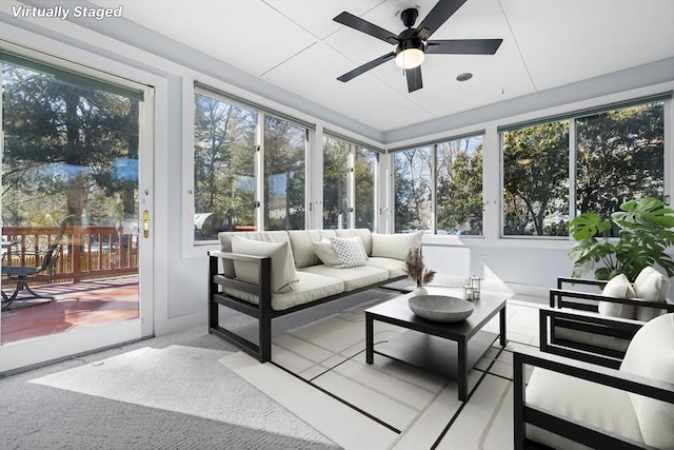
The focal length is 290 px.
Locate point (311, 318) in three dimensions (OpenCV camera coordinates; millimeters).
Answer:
(-250, 907, 2832)

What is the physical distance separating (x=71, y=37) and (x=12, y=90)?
526 millimetres

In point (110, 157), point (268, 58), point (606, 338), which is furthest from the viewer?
point (268, 58)

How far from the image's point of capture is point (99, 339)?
219cm

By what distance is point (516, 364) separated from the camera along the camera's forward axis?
90cm

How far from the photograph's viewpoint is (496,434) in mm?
1292

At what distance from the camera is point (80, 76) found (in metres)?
2.14

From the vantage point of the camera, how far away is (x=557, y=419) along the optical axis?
0.81 meters

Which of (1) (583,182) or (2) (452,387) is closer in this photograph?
(2) (452,387)

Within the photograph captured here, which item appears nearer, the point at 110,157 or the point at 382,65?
the point at 110,157

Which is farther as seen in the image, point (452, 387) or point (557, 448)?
point (452, 387)

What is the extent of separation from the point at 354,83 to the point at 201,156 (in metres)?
1.93

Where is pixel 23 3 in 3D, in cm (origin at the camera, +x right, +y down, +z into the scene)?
(-203, -143, 189)

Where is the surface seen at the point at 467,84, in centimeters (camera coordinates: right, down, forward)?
(155, -167, 349)

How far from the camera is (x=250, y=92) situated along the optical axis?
319 cm

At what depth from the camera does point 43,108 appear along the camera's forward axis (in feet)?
6.64

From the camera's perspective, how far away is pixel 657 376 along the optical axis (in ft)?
2.48

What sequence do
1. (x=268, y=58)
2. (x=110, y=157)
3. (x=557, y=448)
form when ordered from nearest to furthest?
(x=557, y=448) → (x=110, y=157) → (x=268, y=58)

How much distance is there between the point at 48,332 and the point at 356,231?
309 centimetres

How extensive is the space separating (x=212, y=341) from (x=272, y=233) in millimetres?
1076

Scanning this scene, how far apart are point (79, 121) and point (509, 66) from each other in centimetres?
397

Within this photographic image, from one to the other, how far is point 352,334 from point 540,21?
3.00 m

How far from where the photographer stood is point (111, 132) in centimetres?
234
